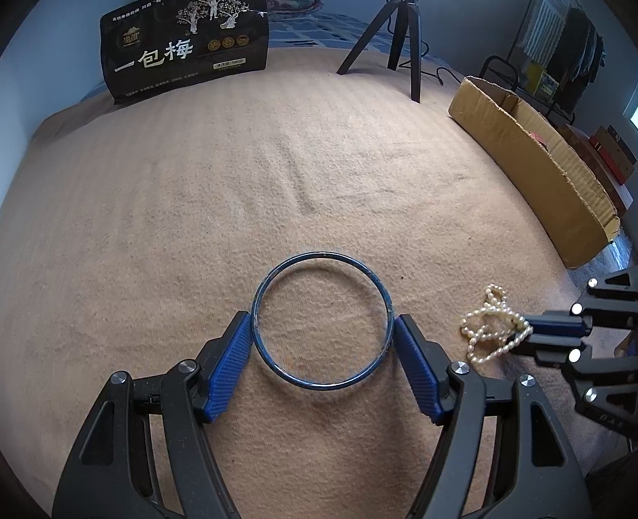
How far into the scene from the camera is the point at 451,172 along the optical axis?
7.85 inches

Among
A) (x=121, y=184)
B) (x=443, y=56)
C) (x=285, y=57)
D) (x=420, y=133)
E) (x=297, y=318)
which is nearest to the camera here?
(x=297, y=318)

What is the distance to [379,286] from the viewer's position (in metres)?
0.13

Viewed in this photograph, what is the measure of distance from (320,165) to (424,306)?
0.12 m

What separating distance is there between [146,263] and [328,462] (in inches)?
5.87

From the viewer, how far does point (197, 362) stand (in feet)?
0.25

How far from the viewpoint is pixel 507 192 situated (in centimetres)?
20.1

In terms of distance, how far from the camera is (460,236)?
0.16 metres

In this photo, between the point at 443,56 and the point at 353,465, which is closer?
the point at 353,465

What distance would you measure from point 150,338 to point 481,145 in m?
0.36

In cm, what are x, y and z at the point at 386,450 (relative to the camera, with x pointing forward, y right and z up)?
(9.5, 3.3, -9.5)

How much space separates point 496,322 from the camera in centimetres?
13.3

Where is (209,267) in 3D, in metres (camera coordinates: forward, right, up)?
(0.133, -0.062, -0.005)

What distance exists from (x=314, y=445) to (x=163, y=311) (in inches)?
4.09

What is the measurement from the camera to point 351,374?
0.374 feet

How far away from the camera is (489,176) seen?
208 millimetres

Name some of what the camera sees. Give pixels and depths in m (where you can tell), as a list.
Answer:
- tripod [402, 34]
- necklace [490, 325]
- shallow cardboard box [537, 157]
- thin blue bangle [320, 256]
- tan blanket [198, 190]: 0.159 m
- black printed bag [181, 47]

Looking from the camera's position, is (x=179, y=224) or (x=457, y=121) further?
(x=457, y=121)
